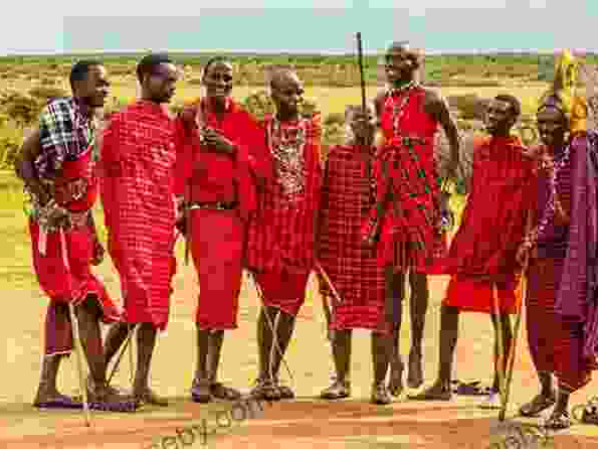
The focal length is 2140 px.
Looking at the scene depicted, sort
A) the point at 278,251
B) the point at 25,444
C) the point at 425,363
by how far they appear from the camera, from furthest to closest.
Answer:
the point at 425,363
the point at 278,251
the point at 25,444

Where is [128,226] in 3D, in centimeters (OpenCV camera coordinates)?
(-102, 1, 1281)

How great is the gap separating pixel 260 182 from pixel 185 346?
4603 millimetres

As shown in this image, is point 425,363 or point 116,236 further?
point 425,363

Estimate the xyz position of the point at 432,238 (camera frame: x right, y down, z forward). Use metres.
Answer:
(0.85, 0.09, 13.55)

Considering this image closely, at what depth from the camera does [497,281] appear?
1360 centimetres

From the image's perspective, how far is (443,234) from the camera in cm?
1361

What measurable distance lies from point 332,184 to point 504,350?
5.52ft

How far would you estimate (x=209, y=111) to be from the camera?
13447mm

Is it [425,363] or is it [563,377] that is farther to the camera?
[425,363]

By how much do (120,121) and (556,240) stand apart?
271cm

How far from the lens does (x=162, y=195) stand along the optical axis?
13053mm

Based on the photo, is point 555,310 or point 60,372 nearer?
point 555,310

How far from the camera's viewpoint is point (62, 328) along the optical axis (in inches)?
518

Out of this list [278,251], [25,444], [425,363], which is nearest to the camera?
[25,444]

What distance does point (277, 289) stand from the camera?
45.0 ft

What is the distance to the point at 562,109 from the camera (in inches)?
490

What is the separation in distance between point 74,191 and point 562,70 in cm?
299

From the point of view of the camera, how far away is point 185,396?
1407 cm

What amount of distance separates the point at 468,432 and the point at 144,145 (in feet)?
8.55

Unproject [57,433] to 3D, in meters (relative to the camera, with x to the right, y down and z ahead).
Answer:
(-1.33, 1.15, 11.85)

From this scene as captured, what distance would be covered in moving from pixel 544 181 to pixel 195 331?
22.6ft

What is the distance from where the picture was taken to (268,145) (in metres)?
13.6
